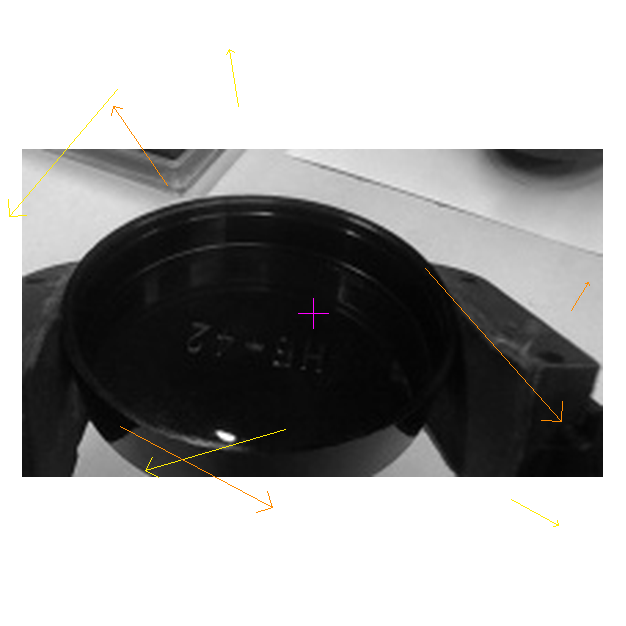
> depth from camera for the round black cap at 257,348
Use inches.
approx. 4.0 in
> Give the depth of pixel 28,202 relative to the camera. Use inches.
approx. 8.0 in
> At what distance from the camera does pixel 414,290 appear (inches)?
approx. 4.1 in
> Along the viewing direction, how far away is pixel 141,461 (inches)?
approx. 3.0 in
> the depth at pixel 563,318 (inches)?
approx. 6.9 in
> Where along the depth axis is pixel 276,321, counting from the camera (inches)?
approx. 4.2 in
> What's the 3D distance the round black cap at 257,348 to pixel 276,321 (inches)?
approx. 0.3 in
